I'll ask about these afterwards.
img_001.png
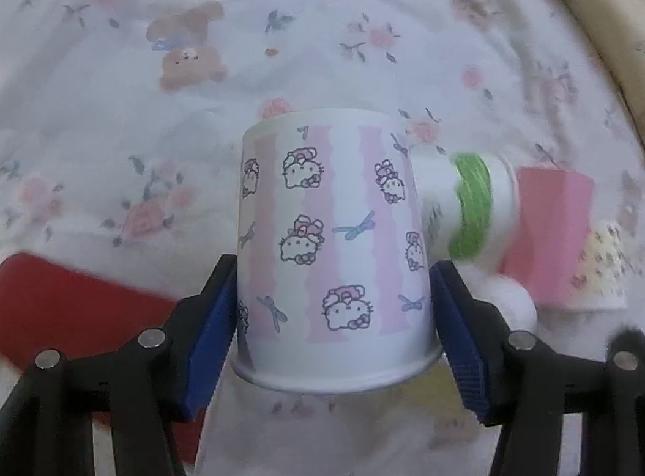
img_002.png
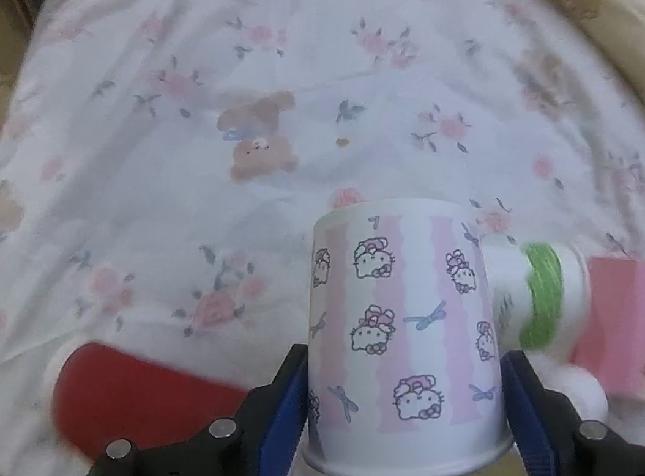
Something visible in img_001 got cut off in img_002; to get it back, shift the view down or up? down
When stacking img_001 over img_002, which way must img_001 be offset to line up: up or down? down
